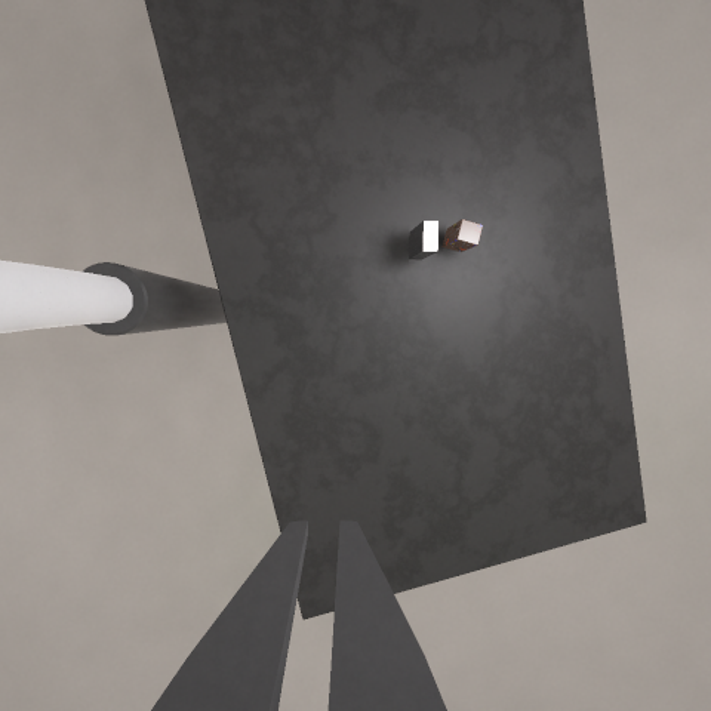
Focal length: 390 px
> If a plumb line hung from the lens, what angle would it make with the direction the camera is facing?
9 deg
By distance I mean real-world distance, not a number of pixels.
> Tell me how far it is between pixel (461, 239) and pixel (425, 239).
5.1 cm
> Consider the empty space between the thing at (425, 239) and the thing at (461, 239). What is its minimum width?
2.9 cm
